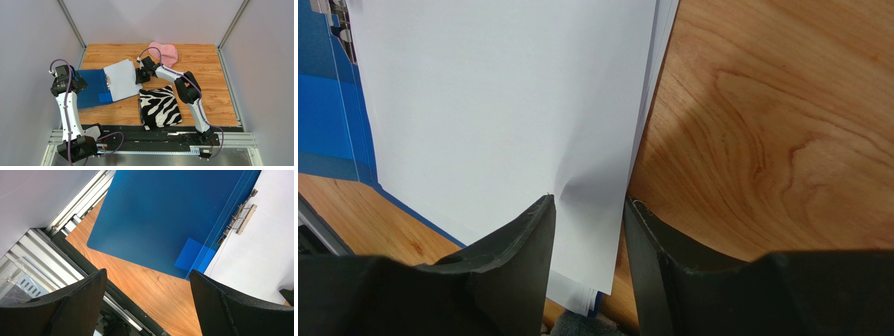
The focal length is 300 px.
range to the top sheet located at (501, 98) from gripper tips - 0.077 m
